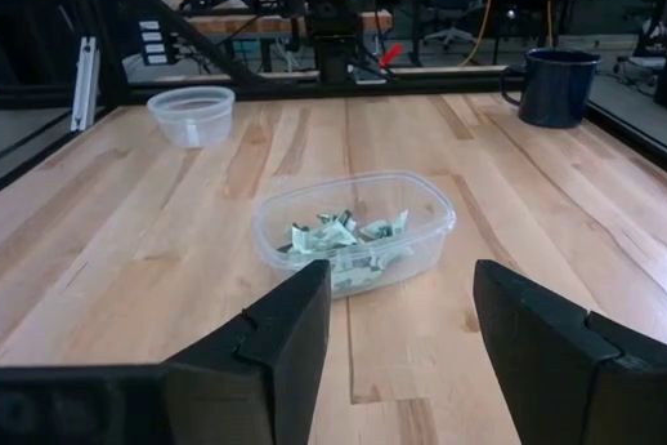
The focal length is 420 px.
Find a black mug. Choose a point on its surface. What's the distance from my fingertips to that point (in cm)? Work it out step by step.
Where the fingertips would meet: pixel (414, 282), depth ≈ 10.9 cm
Black mug: pixel (559, 70), depth ≈ 54.3 cm
Forward = object depth - fingertip depth = 54.3 - 10.9 = 43.4 cm
Right of the fingertips ≈ 23.2 cm
Down from the fingertips ≈ -20.2 cm
Distance = √(forward² + right² + down²) = √(43.4² + 23.2² + (-20.2)²) = 53.2 cm
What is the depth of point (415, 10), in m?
3.275
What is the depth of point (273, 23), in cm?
150.2
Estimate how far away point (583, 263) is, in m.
0.331
